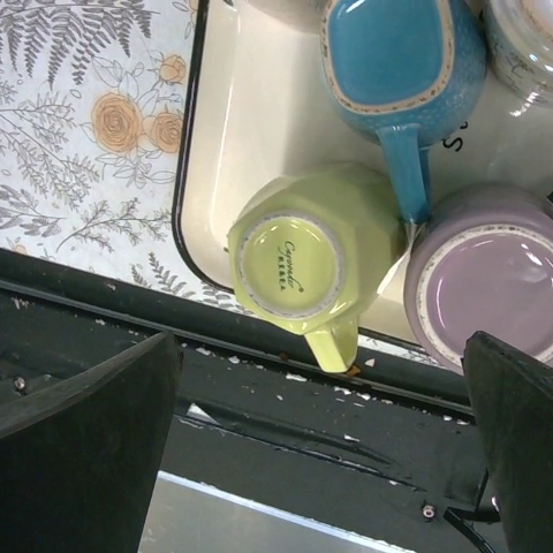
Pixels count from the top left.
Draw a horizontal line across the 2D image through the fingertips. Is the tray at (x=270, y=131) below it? no
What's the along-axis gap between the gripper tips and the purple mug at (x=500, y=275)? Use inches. about 2.4 inches
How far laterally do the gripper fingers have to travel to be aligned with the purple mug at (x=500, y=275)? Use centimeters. 7.8 centimeters to the right
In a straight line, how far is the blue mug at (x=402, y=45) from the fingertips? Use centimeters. about 11.7 centimeters
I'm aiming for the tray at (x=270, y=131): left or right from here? left
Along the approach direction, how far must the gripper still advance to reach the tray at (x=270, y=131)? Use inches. about 7.5 inches
